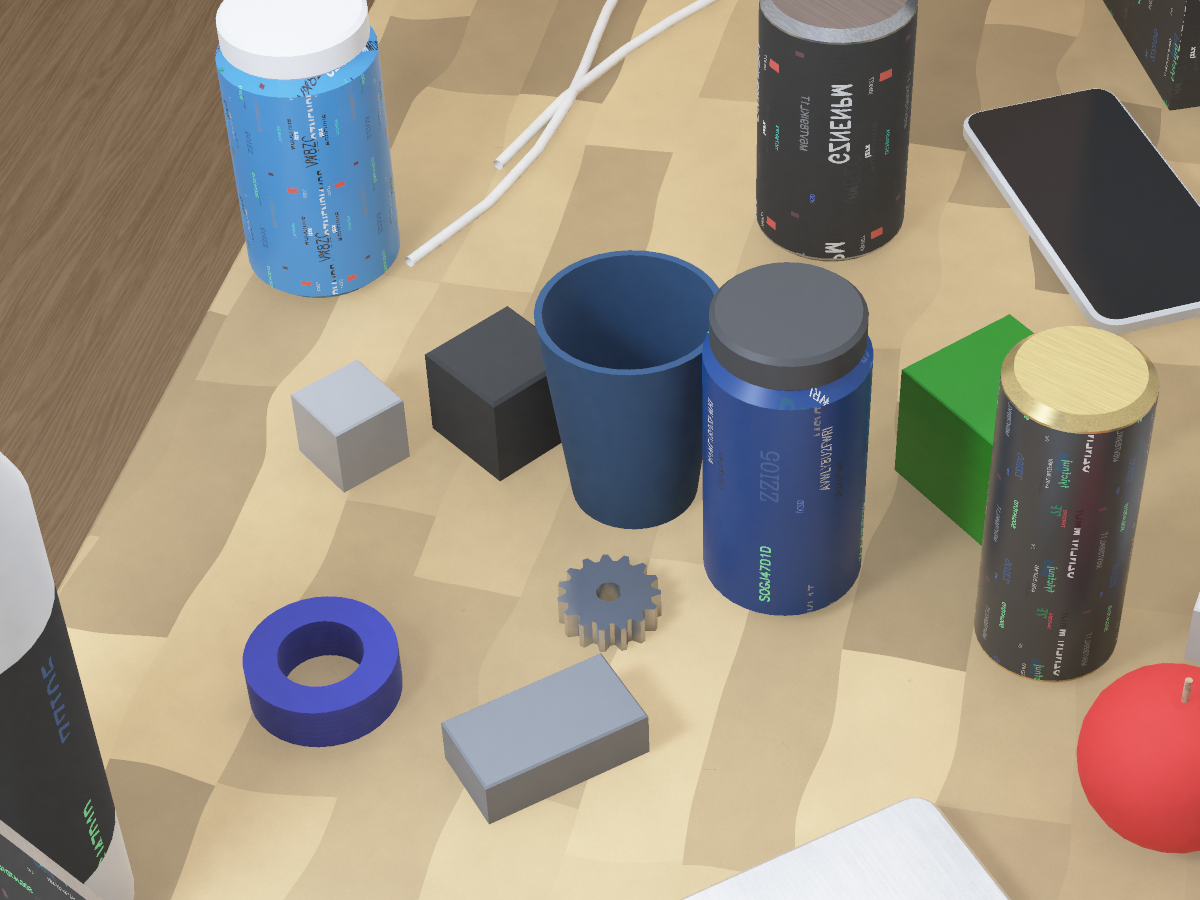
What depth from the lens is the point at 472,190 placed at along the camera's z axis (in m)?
1.135

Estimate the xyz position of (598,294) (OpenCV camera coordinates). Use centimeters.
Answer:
(-0.1, -6.0, 96.1)

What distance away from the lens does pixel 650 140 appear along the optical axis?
3.799 ft

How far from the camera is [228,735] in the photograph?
90.5 cm

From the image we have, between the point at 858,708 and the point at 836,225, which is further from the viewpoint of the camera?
the point at 836,225

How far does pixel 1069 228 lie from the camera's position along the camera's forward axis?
1088mm

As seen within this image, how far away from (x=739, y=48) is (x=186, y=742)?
0.484 meters

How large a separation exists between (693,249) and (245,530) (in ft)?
0.815

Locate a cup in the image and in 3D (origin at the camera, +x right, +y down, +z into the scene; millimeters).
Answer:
[634, 412], at (13, -14, 919)

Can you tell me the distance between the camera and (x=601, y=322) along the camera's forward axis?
96.9cm

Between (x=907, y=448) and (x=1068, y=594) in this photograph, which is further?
(x=907, y=448)

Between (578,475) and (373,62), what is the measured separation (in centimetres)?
19.7

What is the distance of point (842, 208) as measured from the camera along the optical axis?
3.491 ft

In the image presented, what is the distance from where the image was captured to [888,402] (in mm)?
1023

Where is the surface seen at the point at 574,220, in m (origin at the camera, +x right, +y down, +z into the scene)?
(-0.012, -0.104, 1.116)

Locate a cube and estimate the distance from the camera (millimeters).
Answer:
(350, 425), 975 millimeters

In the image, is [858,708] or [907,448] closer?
[858,708]

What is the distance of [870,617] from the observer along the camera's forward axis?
93.6 cm

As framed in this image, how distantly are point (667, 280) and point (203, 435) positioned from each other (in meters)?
0.209
